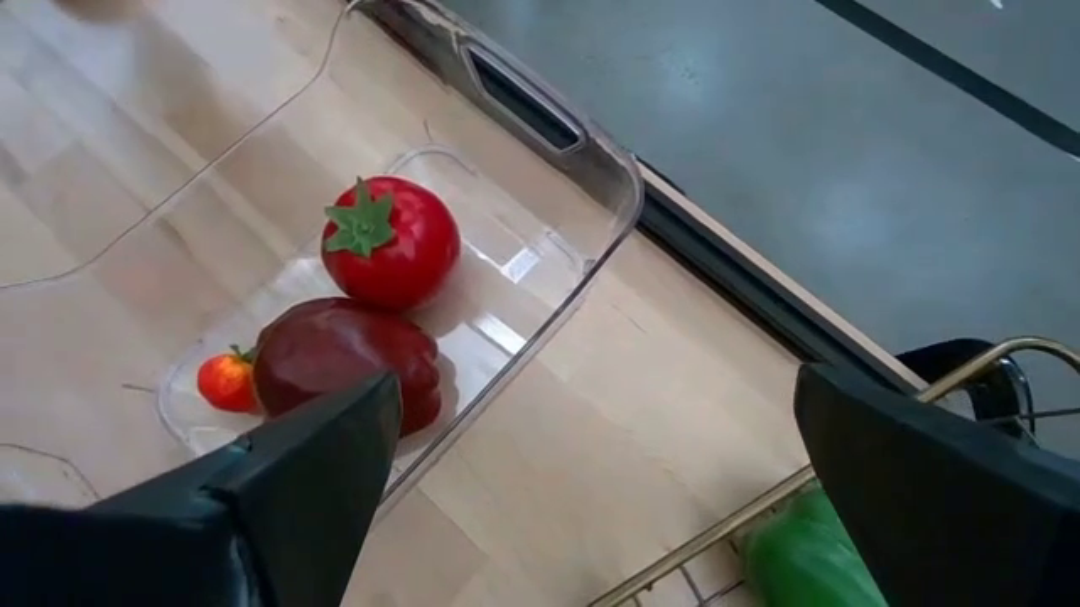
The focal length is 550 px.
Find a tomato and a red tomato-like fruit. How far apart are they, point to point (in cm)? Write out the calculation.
Tomato: at (226, 385), depth ≈ 27.8 cm
Red tomato-like fruit: at (392, 238), depth ≈ 26.0 cm
Difference in the image plane ≈ 11.5 cm
Depth difference = 27.8 − 26.0 = 1.8 cm
Total distance = √(difference in the image plane² + depth difference²) = √(11.5² + 1.8²) = 11.6 cm
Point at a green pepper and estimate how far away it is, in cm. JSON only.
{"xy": [807, 572], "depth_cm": 22.7}
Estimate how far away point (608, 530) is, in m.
0.286
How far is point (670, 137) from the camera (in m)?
1.367
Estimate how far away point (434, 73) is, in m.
0.369
